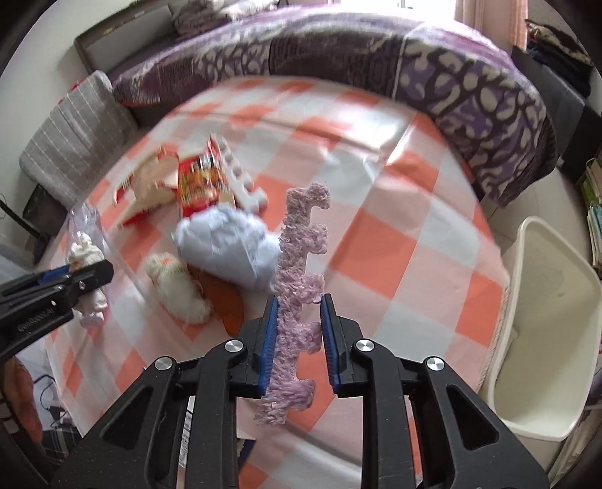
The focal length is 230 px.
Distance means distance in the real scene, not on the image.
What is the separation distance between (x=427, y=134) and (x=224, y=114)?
0.291 meters

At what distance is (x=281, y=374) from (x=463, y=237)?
18.3 cm

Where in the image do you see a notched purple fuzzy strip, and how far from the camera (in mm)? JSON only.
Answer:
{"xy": [301, 256], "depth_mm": 126}

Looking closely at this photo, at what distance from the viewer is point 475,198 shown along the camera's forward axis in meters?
0.214

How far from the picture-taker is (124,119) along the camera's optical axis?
88.1 centimetres

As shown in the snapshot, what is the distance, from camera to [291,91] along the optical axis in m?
0.315

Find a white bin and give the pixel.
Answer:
[546, 320]

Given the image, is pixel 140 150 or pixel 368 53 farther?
pixel 140 150

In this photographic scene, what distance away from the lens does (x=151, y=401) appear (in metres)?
0.045

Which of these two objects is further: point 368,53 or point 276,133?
point 368,53

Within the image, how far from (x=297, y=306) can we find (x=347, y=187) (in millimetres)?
127

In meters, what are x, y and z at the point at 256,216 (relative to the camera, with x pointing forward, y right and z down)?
(0.211, -0.041, -0.027)

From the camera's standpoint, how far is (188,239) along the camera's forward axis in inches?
5.50

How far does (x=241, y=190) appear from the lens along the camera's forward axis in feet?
0.703

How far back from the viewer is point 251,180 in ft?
0.737

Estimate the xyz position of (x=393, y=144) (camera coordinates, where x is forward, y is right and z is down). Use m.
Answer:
(0.228, 0.104, -0.114)

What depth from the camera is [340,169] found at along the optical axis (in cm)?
21.3

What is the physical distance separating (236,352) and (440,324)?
0.145 meters

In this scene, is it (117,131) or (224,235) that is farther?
(117,131)
